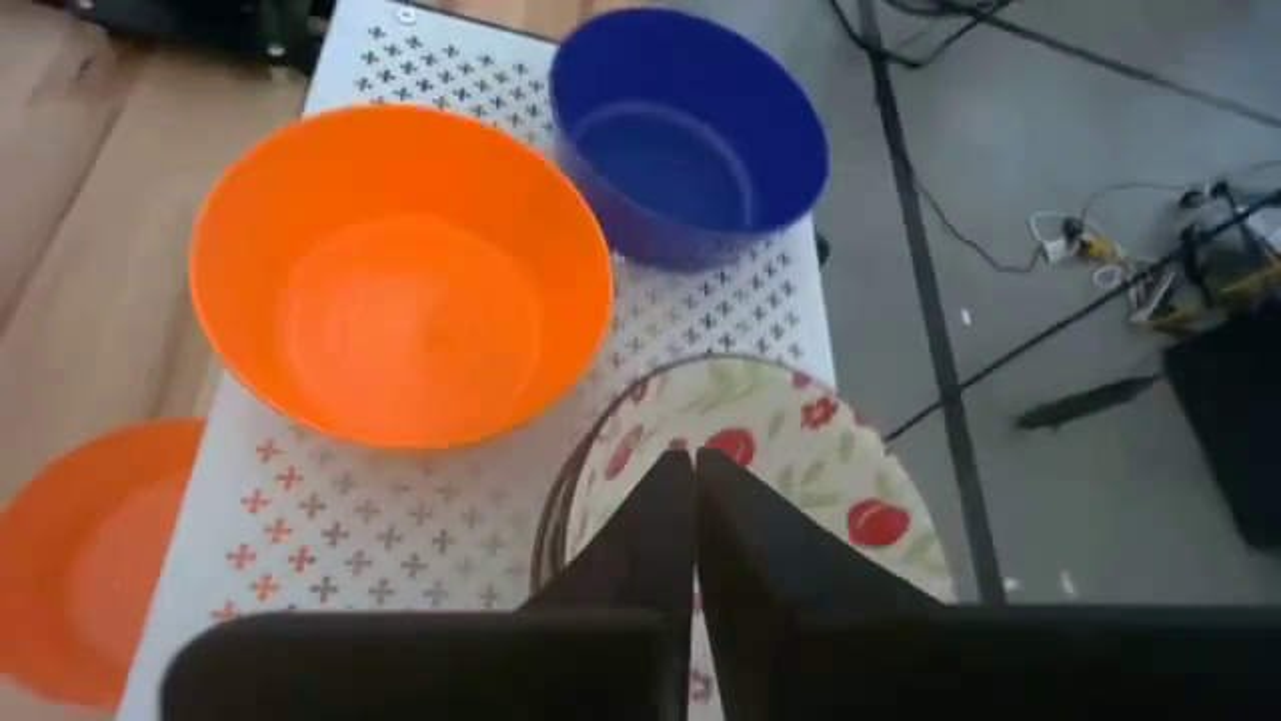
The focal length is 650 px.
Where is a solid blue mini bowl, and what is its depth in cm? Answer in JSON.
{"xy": [691, 143], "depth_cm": 30.8}
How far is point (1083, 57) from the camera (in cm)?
253.2
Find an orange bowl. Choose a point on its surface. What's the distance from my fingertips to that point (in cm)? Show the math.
Where the fingertips would meet: pixel (698, 477), depth: about 10.9 cm
Orange bowl: pixel (403, 293), depth: about 23.1 cm
Forward = object depth - fingertip depth = 23.1 - 10.9 = 12.2 cm
Right of the fingertips: about -9.3 cm
Down from the fingertips: about -4.4 cm
Total distance = sqrt(forward^2 + right^2 + down^2) = sqrt(12.2^2 + (-9.3)^2 + (-4.4)^2) = 16.0 cm
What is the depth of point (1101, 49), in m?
2.60
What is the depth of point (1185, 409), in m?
1.84
